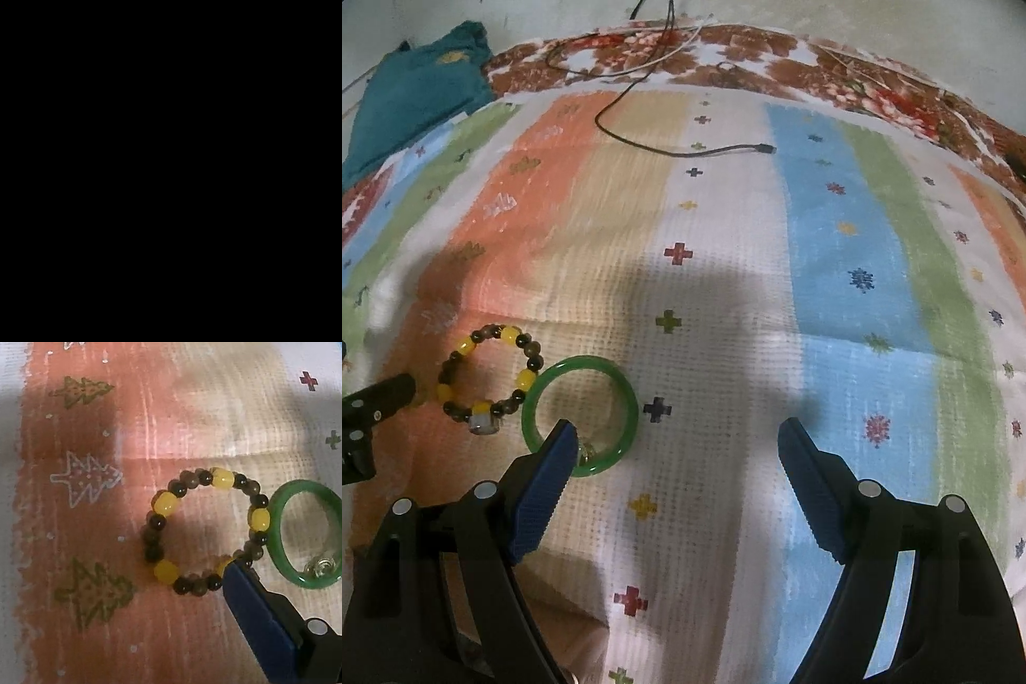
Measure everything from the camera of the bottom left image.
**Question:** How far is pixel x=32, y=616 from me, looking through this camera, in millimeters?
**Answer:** 140 millimeters

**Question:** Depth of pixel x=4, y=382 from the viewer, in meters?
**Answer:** 0.175 meters

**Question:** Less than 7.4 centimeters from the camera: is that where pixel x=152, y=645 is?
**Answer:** no

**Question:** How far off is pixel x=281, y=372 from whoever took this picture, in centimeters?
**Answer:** 22.3 centimeters

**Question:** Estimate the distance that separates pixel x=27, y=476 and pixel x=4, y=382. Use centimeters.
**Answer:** 8.0 centimeters

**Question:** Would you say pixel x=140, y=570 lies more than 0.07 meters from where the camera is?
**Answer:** yes

